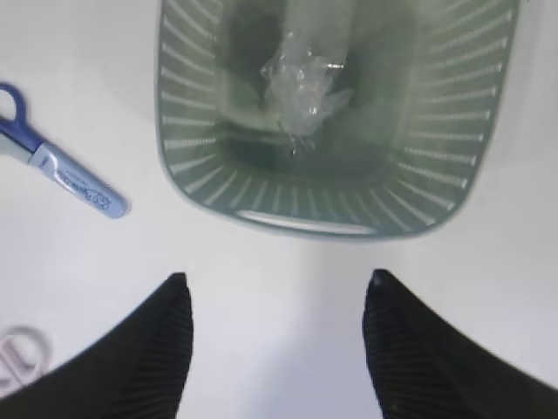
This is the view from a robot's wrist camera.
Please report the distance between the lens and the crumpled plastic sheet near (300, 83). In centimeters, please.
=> About 27.9 cm
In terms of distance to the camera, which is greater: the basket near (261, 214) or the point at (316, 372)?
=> The point at (316, 372)
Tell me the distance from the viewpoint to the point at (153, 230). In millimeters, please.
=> About 293 mm
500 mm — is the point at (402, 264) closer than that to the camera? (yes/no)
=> Yes
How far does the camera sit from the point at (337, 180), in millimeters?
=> About 284 mm
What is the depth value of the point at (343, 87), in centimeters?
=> About 27.9 cm
